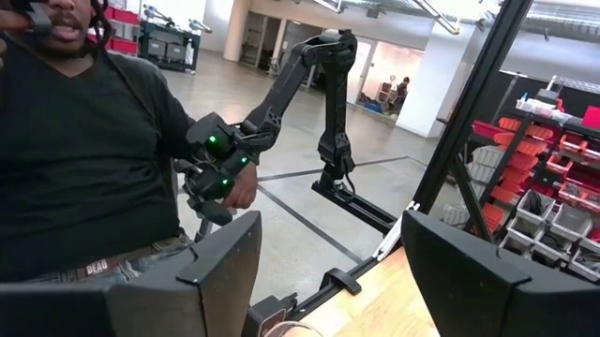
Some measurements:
Roughly how far is point x=457, y=80 from point x=393, y=95 in the actual scene? Taking depth into account, point x=457, y=80 and point x=393, y=95 are 3.4 ft apart.
By how much does the camera's distance to point x=273, y=277 exceed its distance to point x=17, y=254? The extra depth of point x=273, y=277 over point x=17, y=254 is 3.9 ft.
Is point x=512, y=78 at a shallower depth than the black shirt at x=89, y=160? no
What's the distance from my viewpoint to point x=457, y=80? Point x=457, y=80 is at a depth of 16.3 ft.
how far away is point x=393, y=95 from the camera in this shot Measured from the camera, point x=393, y=95 is 17.9 ft away.
How far does the black shirt at x=89, y=160 sit from point x=17, y=254? The direct distance between point x=17, y=254 and the black shirt at x=89, y=160 works out to 0.6 ft.
Let me know the depth of point x=493, y=171. From the lens, point x=493, y=171 is about 7.5 ft away.
